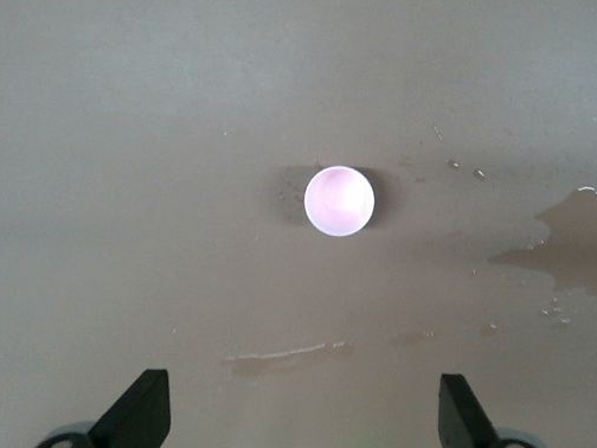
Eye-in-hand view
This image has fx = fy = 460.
Along the direction of approach, how far does the pink cup at (339,197) lie ahead of the tips? No need to be exact. Tell me briefly.

Approximately 42 centimetres.

From the camera's perspective on the wrist, up or down to point at the pink cup at (339,197)? Tell me briefly.

Nudge it up.

